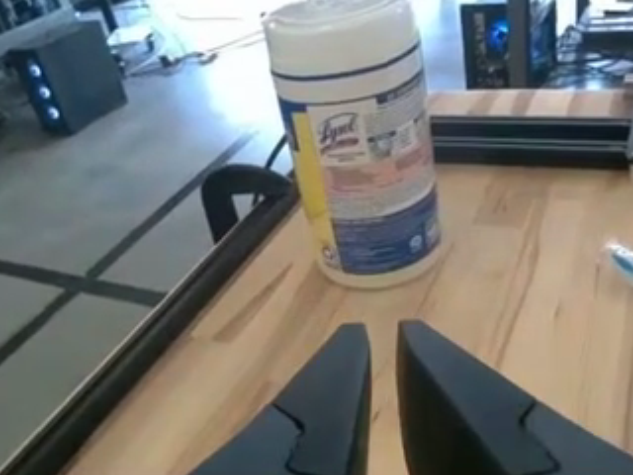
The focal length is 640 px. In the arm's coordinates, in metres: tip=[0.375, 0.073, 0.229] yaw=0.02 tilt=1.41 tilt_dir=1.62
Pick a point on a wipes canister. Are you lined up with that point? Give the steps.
Wipes canister: at (355, 139)
Going straight down, the gripper lands: below the image
Error right in the image: about -0.011 m
Error up in the image: about 0.323 m
Image right, in the arm's axes = (cos(yaw), sin(yaw)) = (cos(0.02), sin(0.02)) = (1.000, 0.020)
Image up, in the arm's axes = (-sin(yaw), cos(yaw)) = (-0.020, 1.000)
Move = error right * image right + error up * image up = -0.011 * (1.000, 0.020) + 0.323 * (-0.020, 1.000) = (-0.017, 0.323) m
Target = tip + move = (0.375, 0.073) + (-0.017, 0.323) = (0.358, 0.396) m
Length of the move = sqrt((-0.017)^2 + 0.323^2) = 0.323 m
Lined up (within 0.02 m)? 0.323 >= 0.02, so no
